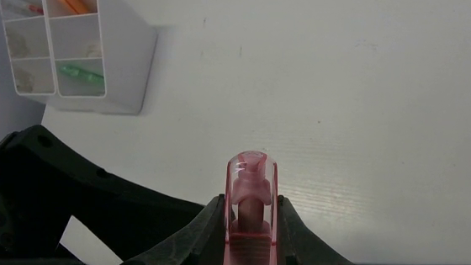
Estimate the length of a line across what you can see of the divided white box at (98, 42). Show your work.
Actual span ≈ 22.4 cm
Edge pixels: (8, 52), (156, 36)
Span in pixels = √((156 − 8)² + (52 − 36)²) = 149 px
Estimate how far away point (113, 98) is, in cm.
45.7
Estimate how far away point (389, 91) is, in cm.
38.9
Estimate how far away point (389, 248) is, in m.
0.355
